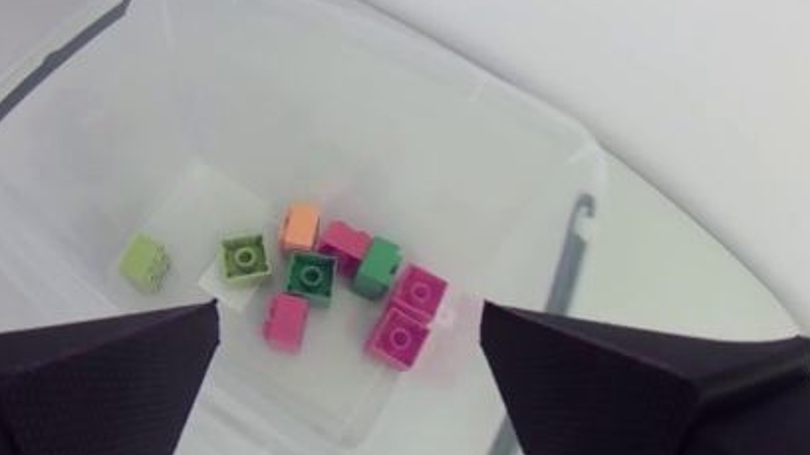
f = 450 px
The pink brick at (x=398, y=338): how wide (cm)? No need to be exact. 3cm
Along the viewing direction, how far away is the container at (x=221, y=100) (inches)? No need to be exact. 12in
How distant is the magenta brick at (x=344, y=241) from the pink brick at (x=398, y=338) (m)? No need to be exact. 0.08m
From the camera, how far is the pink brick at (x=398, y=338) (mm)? 290mm
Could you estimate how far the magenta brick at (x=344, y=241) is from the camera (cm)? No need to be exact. 31cm
